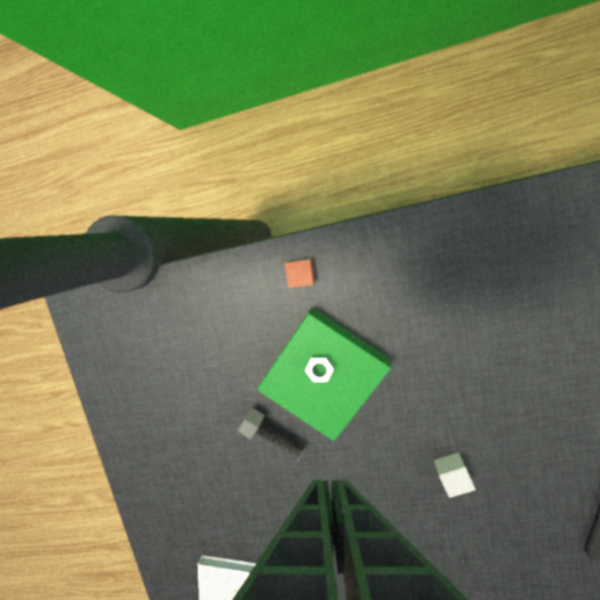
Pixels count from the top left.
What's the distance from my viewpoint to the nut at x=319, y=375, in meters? 0.398 m.
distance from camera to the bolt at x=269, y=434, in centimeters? 44.4 cm.
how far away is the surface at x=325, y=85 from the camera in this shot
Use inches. 37.6 in.
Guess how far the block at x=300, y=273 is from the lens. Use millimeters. 400 mm.
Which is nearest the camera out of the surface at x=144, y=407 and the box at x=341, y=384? The box at x=341, y=384.
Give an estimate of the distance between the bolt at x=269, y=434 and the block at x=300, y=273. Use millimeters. 198 mm.
